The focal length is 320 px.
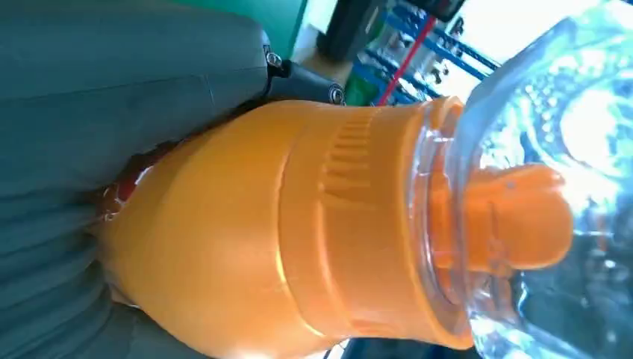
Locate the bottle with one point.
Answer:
[298,225]

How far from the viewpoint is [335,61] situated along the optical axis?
102.1 cm
